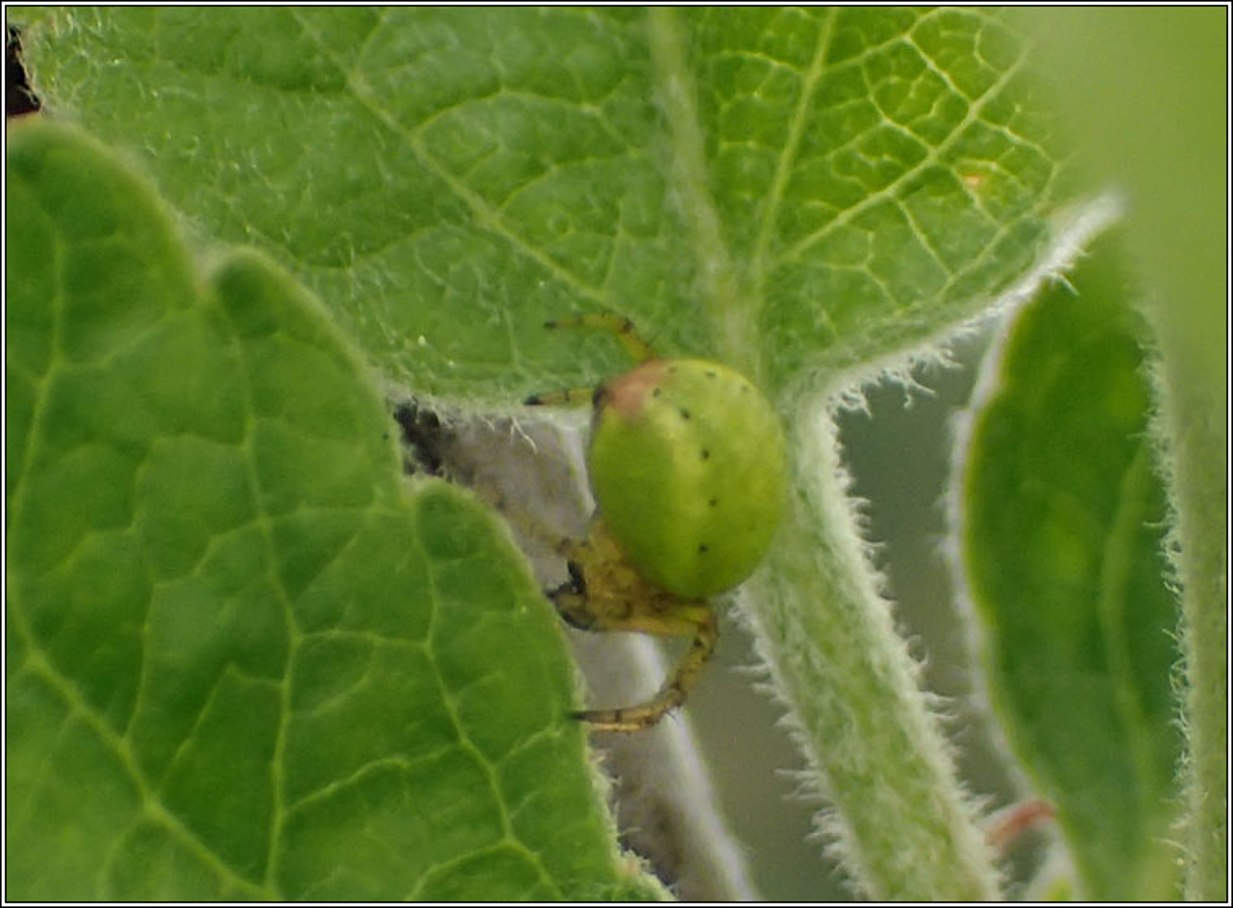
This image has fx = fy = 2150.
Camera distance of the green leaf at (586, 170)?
1.7 inches
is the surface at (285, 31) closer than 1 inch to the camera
No
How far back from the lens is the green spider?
1.8 inches
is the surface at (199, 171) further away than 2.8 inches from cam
No
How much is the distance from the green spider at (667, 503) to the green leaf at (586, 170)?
0.3 inches
